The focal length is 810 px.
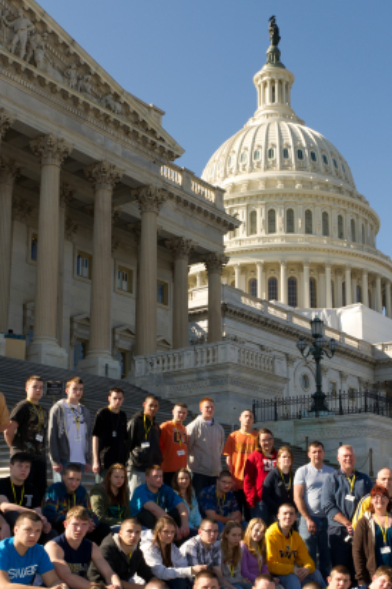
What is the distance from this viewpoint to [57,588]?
6.24m

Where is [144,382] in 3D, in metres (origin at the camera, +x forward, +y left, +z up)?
(28.32, 1.80, -3.12)

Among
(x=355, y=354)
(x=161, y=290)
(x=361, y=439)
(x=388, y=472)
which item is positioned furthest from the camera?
(x=355, y=354)

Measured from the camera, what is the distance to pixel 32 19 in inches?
1197

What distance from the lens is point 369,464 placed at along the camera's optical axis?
75.2ft

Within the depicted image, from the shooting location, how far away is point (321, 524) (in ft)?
33.0

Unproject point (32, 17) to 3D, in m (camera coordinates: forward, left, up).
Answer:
(30.37, 5.87, 9.82)

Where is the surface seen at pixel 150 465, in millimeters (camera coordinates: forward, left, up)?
(10034, 575, -2154)

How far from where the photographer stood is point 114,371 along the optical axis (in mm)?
29700

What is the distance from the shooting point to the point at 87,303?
36611mm

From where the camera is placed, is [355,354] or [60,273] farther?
[355,354]

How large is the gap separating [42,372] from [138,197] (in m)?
12.5

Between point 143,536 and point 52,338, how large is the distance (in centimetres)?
2084

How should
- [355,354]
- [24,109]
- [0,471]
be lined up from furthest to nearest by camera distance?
[355,354] > [24,109] > [0,471]

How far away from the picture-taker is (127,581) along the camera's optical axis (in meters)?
7.28

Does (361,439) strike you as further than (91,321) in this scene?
No

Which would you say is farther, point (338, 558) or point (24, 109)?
point (24, 109)

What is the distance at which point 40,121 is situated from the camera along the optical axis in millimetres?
29681

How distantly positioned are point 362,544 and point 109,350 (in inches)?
869

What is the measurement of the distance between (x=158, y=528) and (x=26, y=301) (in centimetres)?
2753

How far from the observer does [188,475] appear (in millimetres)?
9953

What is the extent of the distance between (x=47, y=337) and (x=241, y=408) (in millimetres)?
7239

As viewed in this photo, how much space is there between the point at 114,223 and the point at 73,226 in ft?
7.18
